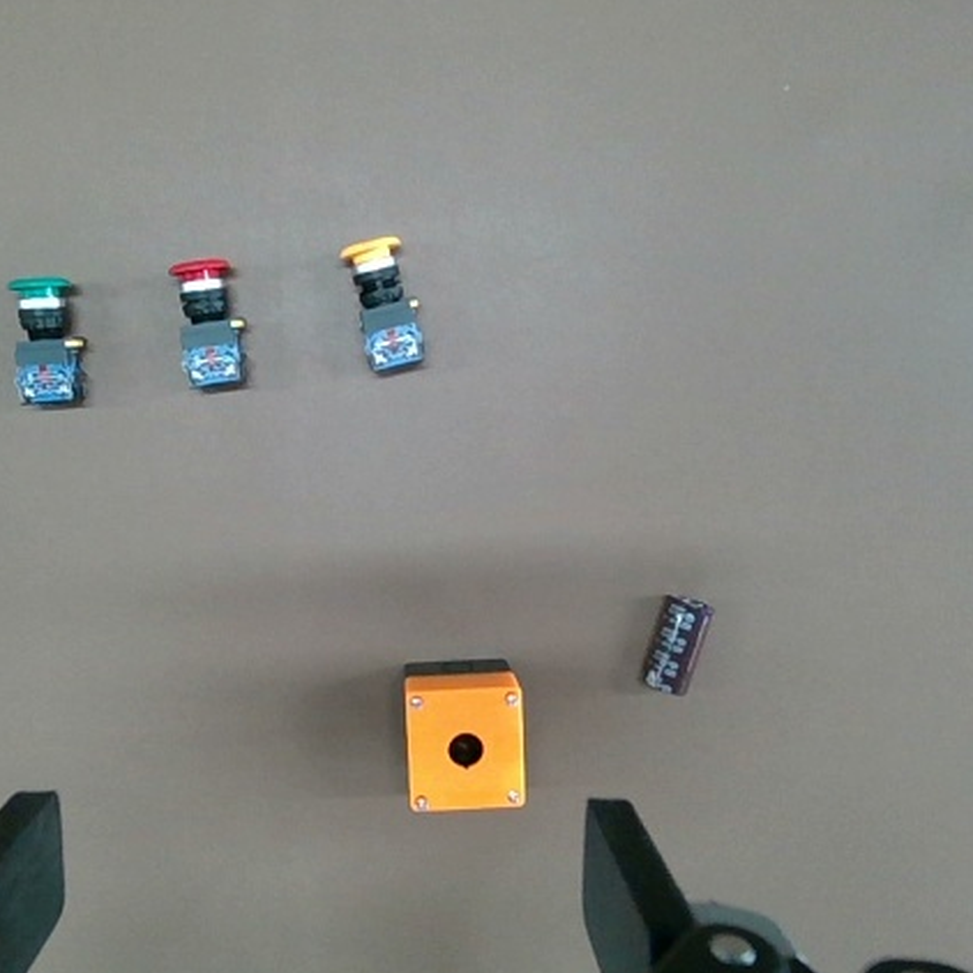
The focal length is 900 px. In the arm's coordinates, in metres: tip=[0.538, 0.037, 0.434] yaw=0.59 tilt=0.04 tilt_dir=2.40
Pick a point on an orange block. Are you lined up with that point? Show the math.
Orange block: pixel (464, 706)
Going straight down, the gripper lands at: (374, 534)
Error right in the picture ~ 0.054 m
Error up in the picture ~ -0.100 m
Picture right, in the arm's axes = (cos(yaw), sin(yaw)) = (cos(0.59), sin(0.59)) = (0.831, 0.556)
Picture up, in the arm's axes = (-sin(yaw), cos(yaw)) = (-0.556, 0.831)
Move = error right * picture right + error up * picture up = 0.054 * (0.831, 0.556) + (-0.100) * (-0.556, 0.831) = (0.100, -0.053) m
New position = tip + move = (0.538, 0.037) + (0.100, -0.053) = (0.638, -0.016) m
Distance to move = sqrt(0.100**2 + (-0.053)**2) = 0.113 m
Lined up (within 0.02 m)? 0.113 >= 0.02, so no
